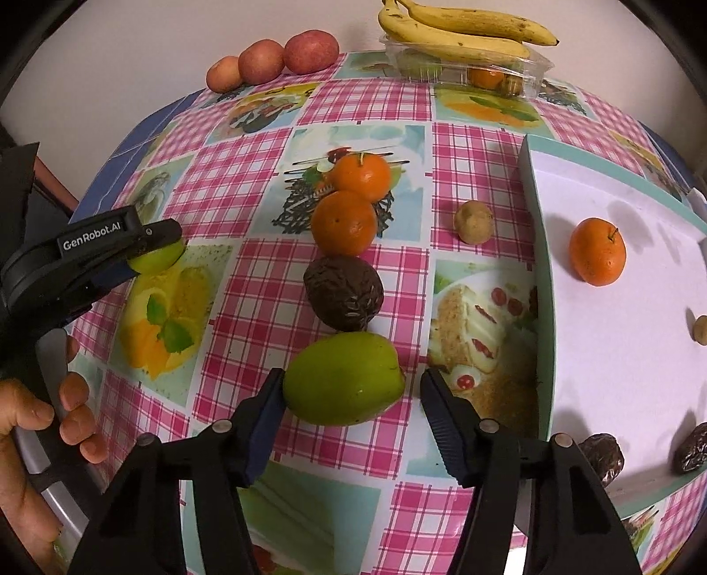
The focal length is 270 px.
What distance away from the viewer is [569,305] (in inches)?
4.64

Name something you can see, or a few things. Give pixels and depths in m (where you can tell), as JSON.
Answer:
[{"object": "dark date", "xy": [692, 447]}, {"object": "green mango", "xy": [343, 378], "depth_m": 0.098}, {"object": "white tray", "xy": [537, 283], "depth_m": 0.122}, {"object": "plastic punnet", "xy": [469, 73]}, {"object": "dark passion fruit", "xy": [343, 293], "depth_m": 0.120}, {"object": "small brown fruit", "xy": [474, 221], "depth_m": 0.129}]

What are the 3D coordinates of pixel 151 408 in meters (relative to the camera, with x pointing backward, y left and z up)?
(-0.142, 0.142, -0.074)

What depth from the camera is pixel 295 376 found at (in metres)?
0.104

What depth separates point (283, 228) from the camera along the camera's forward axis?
6.83 inches

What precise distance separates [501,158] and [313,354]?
191mm

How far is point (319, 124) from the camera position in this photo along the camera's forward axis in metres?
0.207

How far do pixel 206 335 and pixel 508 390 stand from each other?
0.178m

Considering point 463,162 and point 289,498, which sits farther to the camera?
point 463,162

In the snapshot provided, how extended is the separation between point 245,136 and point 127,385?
0.849 feet

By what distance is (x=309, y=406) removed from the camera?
0.330 ft

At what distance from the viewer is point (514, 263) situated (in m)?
0.137

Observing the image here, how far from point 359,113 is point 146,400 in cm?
29.4

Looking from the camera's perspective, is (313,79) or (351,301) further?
(313,79)

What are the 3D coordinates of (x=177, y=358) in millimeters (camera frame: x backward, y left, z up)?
(-153, 118, -37)

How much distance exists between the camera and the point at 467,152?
169 mm

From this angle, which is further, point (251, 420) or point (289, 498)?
point (289, 498)

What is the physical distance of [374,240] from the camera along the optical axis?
0.517ft
